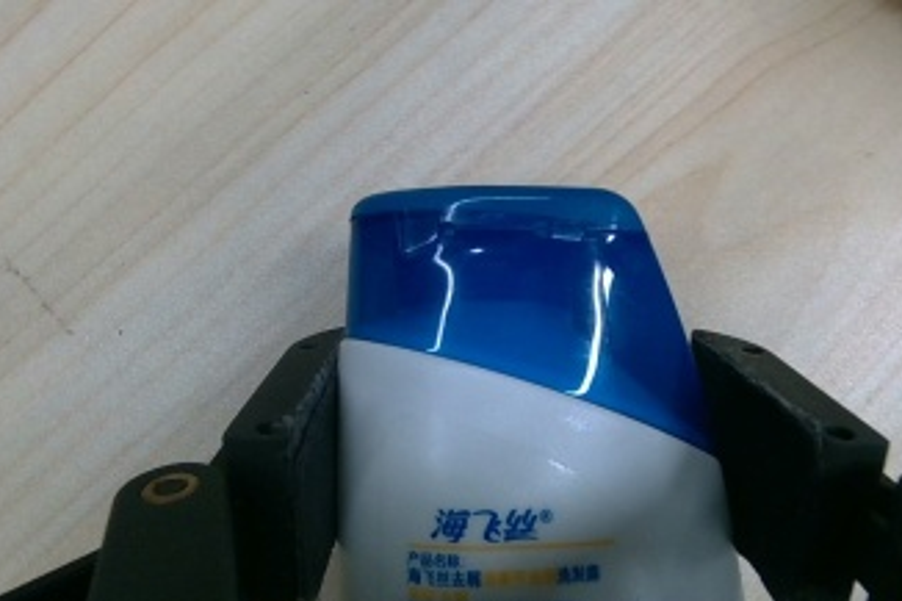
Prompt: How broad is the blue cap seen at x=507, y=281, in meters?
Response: 0.02m

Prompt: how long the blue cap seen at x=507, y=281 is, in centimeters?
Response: 4cm

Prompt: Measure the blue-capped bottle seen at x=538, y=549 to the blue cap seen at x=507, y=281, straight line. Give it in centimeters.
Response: 3cm

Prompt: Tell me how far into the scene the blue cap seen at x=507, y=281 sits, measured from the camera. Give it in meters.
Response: 0.07m

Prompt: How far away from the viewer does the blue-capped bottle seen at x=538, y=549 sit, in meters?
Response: 0.06m

